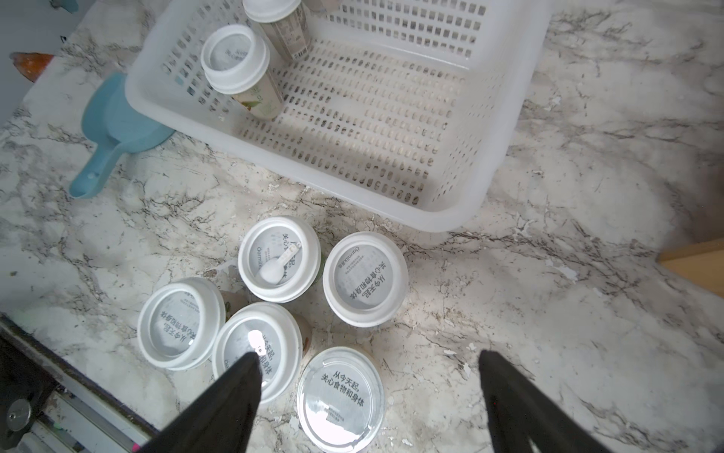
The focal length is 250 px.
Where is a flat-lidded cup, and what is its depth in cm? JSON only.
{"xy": [235, 52], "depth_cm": 26.4}
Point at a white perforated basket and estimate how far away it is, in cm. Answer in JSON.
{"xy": [403, 93], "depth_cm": 32.2}
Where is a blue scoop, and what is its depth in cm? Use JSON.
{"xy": [121, 131], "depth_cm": 36.0}
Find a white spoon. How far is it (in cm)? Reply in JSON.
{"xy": [270, 274], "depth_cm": 21.6}
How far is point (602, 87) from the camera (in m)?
0.30
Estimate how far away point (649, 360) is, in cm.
23.0
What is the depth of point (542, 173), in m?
0.28
